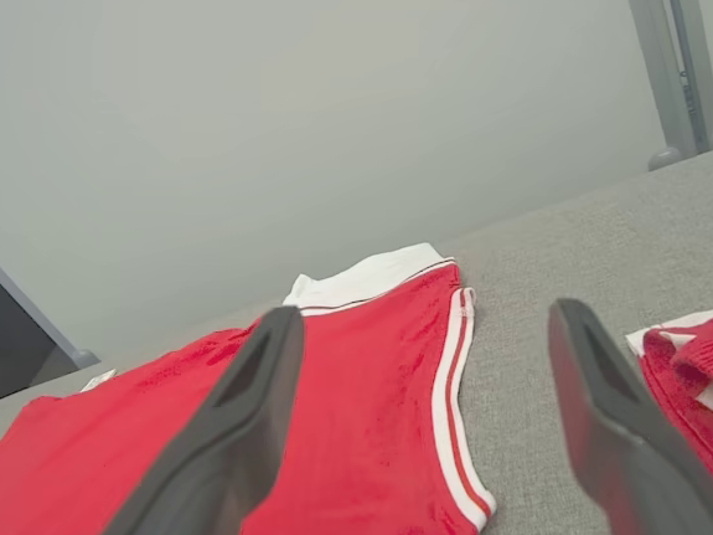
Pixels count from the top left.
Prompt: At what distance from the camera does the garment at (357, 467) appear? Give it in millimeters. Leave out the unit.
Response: 298

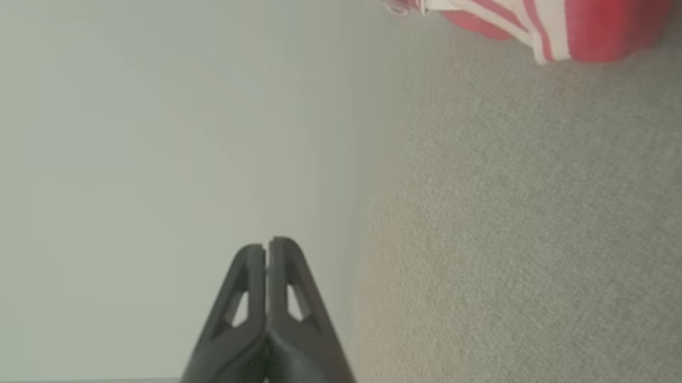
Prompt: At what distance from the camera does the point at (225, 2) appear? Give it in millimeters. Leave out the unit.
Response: 665

